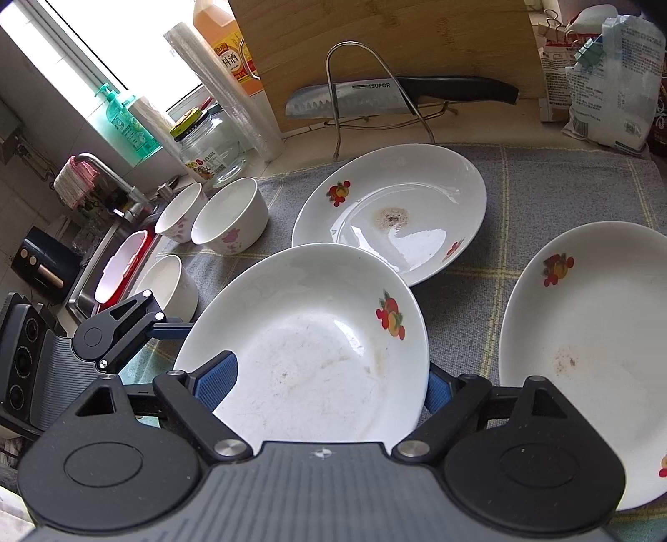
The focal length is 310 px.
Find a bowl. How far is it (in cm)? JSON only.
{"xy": [232, 226], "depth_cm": 33.6}
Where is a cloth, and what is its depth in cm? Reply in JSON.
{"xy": [540, 192], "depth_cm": 22.2}
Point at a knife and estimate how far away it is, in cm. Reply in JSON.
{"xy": [371, 96], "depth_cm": 30.9}
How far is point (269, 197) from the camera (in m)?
0.431
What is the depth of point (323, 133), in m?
0.475
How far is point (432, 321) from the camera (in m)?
0.219
